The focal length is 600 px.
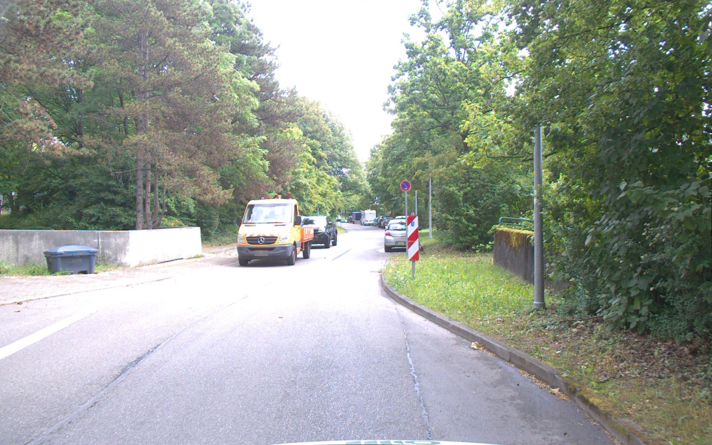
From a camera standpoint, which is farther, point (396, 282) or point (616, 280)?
point (396, 282)

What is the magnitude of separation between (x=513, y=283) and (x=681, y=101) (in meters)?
6.92

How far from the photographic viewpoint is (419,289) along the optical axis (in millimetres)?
12073

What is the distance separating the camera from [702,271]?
17.8 ft

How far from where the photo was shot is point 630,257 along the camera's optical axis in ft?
22.3

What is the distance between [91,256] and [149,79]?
11618 mm

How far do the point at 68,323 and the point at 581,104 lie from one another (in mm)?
7809

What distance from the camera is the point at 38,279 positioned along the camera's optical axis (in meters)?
14.6

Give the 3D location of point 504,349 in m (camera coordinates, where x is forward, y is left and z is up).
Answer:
(6.78, -1.62, -1.41)

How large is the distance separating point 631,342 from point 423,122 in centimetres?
2129

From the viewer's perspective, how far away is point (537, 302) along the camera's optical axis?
9091 mm

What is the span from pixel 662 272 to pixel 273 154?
3497 centimetres

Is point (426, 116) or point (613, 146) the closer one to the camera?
point (613, 146)

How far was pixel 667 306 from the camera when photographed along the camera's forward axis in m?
6.58

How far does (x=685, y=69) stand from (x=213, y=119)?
20.3 meters

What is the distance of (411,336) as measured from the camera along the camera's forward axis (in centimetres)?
803

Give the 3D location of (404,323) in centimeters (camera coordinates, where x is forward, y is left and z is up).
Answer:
(919, -65, -153)

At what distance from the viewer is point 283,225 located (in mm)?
21173

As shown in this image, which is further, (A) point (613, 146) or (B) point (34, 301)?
(B) point (34, 301)

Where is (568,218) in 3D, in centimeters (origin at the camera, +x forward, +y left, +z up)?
(894, -309, 0)

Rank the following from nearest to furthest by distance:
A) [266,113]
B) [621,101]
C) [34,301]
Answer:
[621,101] → [34,301] → [266,113]

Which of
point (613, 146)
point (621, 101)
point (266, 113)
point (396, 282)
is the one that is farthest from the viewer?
point (266, 113)

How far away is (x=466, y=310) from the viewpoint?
31.1 ft
